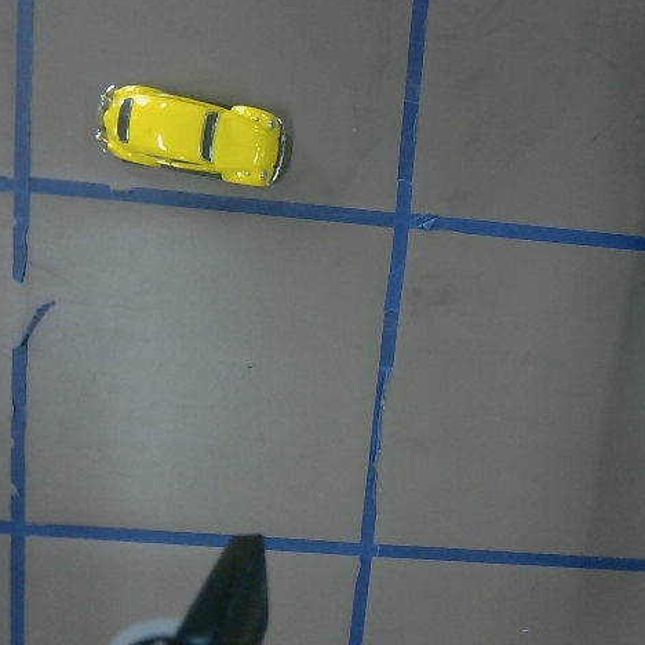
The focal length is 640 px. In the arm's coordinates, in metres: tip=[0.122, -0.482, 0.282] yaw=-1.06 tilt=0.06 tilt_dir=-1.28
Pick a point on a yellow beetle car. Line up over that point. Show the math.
Yellow beetle car: at (150, 127)
Going straight down, the gripper lands at: (404, 354)
Offset right in the image ≈ -0.150 m
Offset up in the image ≈ 0.148 m
Image right, in the arm's axes = (cos(yaw), sin(yaw)) = (cos(-1.06), sin(-1.06)) = (0.489, -0.872)
Image up, in the arm's axes = (-sin(yaw), cos(yaw)) = (0.872, 0.489)
Move = offset right × image right + offset up × image up = -0.150 × (0.489, -0.872) + 0.148 × (0.872, 0.489) = (0.056, 0.203) m
Target = tip + move = (0.122, -0.482) + (0.056, 0.203) = (0.178, -0.279) m
Length of the move = √(0.056² + 0.203²) = 0.211 m
Lined up already (within 0.02 m)? 0.211 ≥ 0.02, so no
